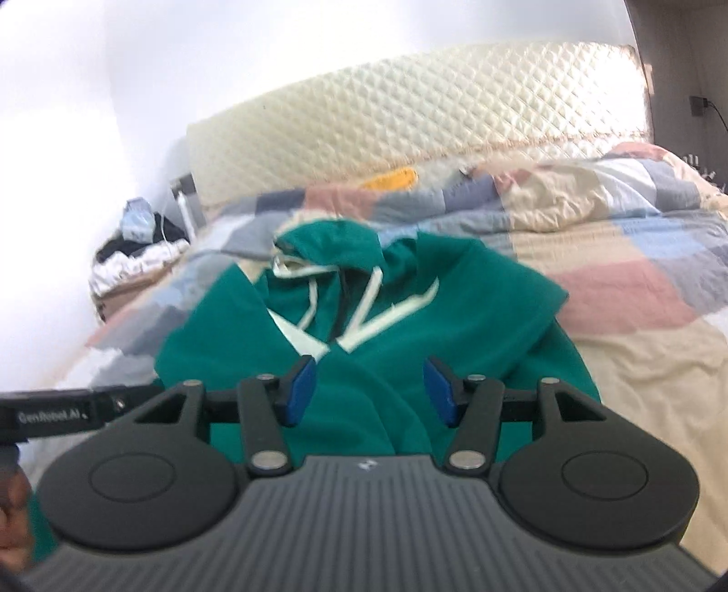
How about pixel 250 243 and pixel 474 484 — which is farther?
pixel 250 243

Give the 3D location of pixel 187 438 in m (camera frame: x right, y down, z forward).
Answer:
(-0.038, 0.032, 0.057)

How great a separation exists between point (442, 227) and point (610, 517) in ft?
2.220

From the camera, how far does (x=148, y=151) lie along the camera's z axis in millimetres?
1251

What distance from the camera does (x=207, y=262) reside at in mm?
817

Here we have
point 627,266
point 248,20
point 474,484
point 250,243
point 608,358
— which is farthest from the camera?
point 248,20

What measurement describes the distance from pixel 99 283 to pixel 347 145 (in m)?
1.094

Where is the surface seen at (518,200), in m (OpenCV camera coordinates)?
(0.331, -0.182, 0.692)

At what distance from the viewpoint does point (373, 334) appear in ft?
1.336

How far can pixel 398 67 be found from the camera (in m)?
0.946

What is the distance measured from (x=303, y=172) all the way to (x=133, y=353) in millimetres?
815

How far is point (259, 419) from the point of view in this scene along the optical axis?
7.2cm

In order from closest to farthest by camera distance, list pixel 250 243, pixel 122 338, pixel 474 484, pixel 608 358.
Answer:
pixel 474 484 → pixel 608 358 → pixel 122 338 → pixel 250 243

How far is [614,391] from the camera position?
0.830ft

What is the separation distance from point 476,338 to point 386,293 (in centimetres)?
18.5

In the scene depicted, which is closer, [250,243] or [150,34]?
[250,243]

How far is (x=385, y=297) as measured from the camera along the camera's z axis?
48.9 cm

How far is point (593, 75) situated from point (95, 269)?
201.1 centimetres

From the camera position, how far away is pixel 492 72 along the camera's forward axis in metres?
0.904

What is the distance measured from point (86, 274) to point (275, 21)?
127.5 cm

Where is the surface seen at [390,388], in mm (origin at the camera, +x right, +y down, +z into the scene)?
(18, 99, 305)

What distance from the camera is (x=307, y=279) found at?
1.937 ft

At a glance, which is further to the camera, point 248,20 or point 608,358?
point 248,20
